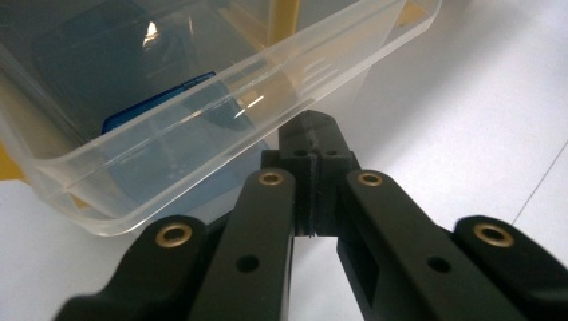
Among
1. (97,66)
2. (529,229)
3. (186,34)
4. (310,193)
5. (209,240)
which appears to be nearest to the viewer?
(209,240)

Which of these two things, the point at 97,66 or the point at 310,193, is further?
the point at 97,66

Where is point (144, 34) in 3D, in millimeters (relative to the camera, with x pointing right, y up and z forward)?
(-102, 92, 210)

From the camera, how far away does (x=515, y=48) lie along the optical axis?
25.1cm

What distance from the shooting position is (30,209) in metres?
0.144

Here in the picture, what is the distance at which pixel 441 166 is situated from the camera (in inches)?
7.22

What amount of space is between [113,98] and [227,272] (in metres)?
0.174

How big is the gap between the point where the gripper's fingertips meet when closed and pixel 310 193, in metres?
0.021

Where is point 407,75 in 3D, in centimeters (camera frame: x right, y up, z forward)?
(9.4, 6.5, 22.0)

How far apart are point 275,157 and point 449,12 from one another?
0.265 meters

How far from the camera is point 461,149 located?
0.192 m

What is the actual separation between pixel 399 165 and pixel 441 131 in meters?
0.045

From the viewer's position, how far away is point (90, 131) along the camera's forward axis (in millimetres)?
173

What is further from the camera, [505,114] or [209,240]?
[505,114]

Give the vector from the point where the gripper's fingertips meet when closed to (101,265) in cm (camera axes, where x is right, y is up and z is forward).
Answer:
(-9.1, -5.4, 2.8)

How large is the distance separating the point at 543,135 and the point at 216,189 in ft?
0.752

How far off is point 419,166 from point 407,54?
0.338ft

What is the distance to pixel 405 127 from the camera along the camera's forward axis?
0.640 ft

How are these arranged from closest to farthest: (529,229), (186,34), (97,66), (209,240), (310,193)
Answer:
1. (209,240)
2. (310,193)
3. (529,229)
4. (97,66)
5. (186,34)

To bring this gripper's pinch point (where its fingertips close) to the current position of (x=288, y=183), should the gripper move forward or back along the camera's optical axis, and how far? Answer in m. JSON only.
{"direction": "back", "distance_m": 0.027}

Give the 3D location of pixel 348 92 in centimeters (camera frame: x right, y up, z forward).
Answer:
(4.6, 4.8, 20.5)

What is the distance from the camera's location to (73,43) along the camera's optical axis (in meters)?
0.201

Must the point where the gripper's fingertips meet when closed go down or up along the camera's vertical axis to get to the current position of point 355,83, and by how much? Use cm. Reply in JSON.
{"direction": "up", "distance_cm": 5.1}

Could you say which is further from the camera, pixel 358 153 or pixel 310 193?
pixel 358 153

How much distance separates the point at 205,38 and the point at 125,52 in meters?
0.056

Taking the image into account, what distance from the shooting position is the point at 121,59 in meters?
0.198

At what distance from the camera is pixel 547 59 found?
9.80 inches
